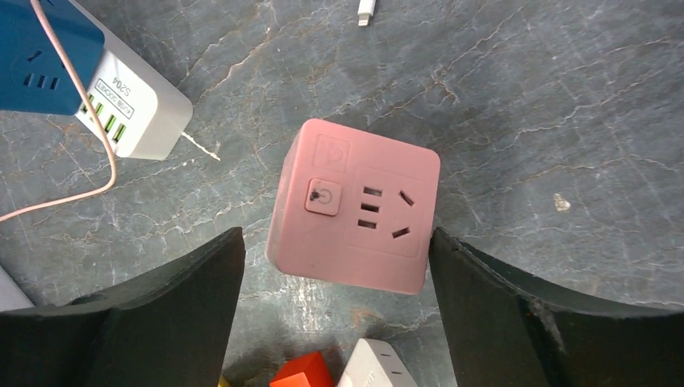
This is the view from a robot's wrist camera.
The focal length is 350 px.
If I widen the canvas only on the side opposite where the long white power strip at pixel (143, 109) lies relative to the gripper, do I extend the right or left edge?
right
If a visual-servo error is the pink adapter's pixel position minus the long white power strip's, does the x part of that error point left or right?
right
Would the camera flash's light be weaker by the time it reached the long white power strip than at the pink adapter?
yes
